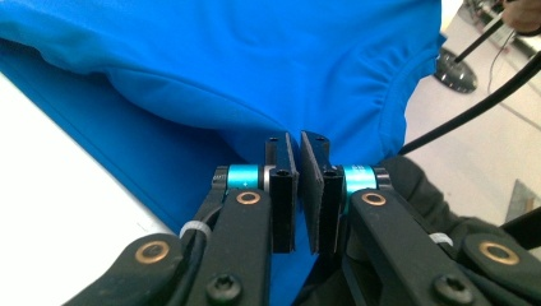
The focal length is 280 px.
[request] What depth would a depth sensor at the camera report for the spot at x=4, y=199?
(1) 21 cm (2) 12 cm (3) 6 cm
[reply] 2
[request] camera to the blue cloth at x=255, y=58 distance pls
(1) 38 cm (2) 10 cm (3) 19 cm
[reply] 3
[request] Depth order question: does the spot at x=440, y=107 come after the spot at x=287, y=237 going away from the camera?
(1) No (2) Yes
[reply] 2
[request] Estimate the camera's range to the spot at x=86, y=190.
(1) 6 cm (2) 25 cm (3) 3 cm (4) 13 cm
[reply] 4
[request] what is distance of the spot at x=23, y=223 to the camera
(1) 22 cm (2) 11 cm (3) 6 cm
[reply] 2
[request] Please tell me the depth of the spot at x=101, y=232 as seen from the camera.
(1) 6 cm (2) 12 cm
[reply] 2
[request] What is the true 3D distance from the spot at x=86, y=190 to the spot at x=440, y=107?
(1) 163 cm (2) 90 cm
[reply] 1
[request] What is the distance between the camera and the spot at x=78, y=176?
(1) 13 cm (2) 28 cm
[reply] 1
